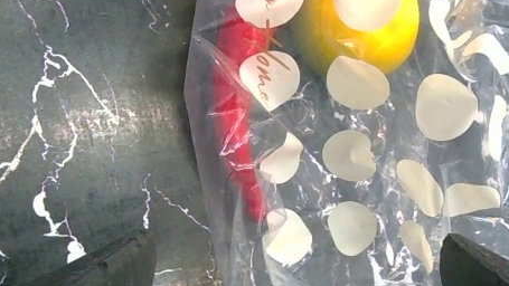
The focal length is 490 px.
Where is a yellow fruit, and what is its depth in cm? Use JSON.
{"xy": [356, 21], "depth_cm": 20.0}
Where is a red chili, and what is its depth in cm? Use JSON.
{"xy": [244, 40], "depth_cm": 20.1}
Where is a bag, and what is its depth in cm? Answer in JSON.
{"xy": [405, 118], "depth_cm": 21.8}
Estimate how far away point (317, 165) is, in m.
0.244
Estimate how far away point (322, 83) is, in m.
0.224
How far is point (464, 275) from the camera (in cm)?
12.8
